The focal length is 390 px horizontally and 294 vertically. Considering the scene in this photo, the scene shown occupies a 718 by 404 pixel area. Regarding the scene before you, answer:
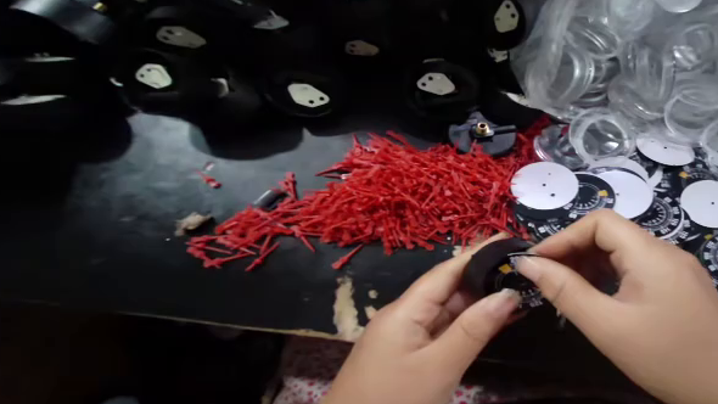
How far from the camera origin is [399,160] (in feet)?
0.871

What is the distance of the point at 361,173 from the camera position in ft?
0.893

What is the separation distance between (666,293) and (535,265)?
5.9cm

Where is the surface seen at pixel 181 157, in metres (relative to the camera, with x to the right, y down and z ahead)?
(-0.109, -0.041, 0.319)

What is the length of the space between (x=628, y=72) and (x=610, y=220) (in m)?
0.175

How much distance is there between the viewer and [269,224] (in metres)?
0.287

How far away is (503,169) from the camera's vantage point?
25.2 cm

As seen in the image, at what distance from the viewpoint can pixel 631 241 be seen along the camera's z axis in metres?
0.140

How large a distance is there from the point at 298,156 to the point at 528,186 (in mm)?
163

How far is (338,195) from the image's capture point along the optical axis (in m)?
0.272

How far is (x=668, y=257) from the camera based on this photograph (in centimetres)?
13.0

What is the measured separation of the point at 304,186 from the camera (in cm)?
29.6

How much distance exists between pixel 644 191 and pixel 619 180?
0.069 ft

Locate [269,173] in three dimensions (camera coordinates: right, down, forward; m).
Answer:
(-0.056, -0.027, 0.307)

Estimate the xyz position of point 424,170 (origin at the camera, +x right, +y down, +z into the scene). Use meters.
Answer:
(0.040, -0.027, 0.253)

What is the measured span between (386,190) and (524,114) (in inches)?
4.84

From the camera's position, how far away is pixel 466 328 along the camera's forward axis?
17.8 centimetres
